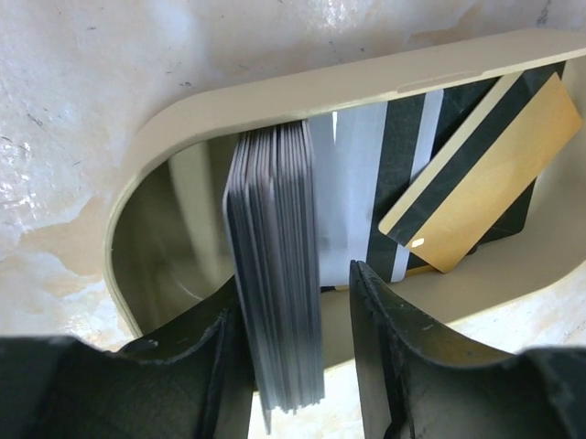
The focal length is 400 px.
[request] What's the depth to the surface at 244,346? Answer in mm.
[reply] Roughly 102 millimetres from the viewpoint.
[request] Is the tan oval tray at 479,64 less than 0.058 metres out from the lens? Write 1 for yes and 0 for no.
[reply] 0
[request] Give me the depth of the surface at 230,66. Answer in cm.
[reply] Approximately 12.5 centimetres.
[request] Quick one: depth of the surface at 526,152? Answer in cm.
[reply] That's 15.4 centimetres.
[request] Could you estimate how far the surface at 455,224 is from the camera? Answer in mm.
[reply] Close to 162 millimetres.
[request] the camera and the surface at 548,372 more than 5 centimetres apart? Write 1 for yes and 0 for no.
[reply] 0
